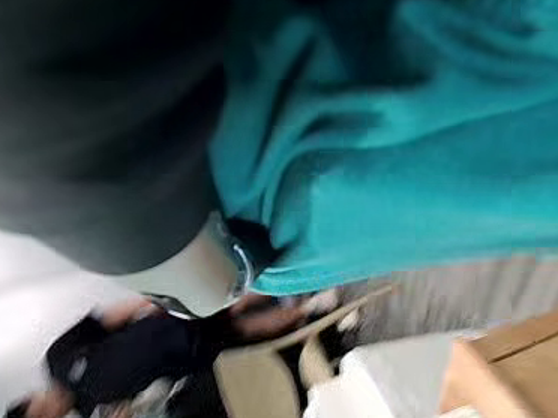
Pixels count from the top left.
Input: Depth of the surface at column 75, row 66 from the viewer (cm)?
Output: 6.8
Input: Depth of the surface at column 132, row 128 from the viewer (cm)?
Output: 8.0
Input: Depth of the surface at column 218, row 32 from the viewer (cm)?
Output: 7.9
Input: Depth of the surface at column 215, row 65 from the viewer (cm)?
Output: 8.9
